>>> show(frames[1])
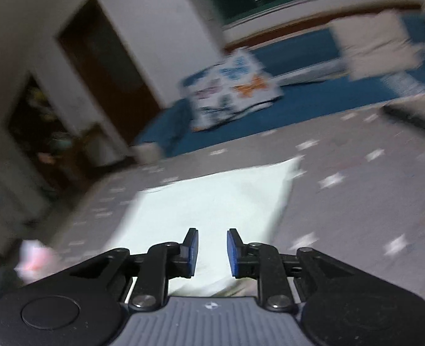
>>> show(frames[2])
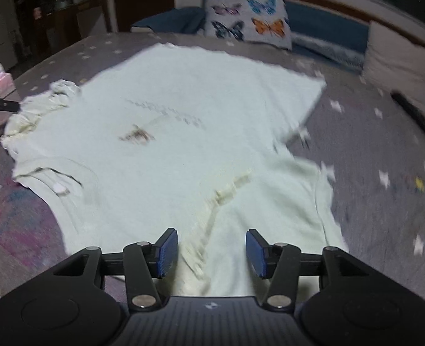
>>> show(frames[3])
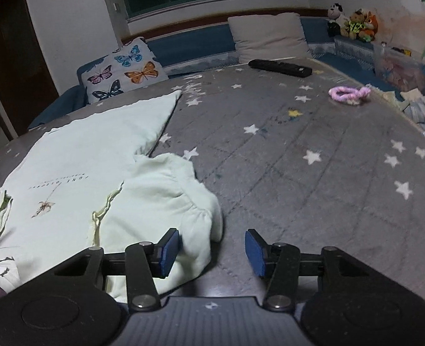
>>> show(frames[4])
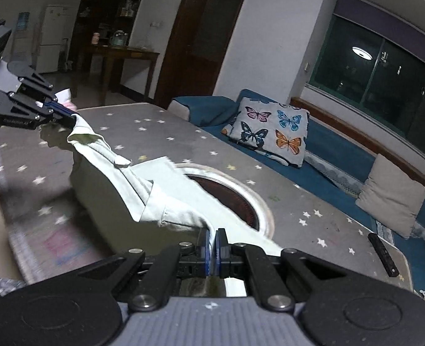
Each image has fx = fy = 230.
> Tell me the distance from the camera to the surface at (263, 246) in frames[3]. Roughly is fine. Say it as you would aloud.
one hundred three millimetres
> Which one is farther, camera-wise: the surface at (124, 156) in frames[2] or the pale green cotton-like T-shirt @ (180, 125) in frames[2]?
the pale green cotton-like T-shirt @ (180, 125) in frames[2]
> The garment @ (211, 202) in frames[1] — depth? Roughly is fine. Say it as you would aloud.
four hundred thirty-eight millimetres
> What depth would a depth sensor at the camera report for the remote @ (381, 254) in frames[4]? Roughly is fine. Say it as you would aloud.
four hundred eighty-three millimetres
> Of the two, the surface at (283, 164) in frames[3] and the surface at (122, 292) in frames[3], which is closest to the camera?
the surface at (122, 292) in frames[3]
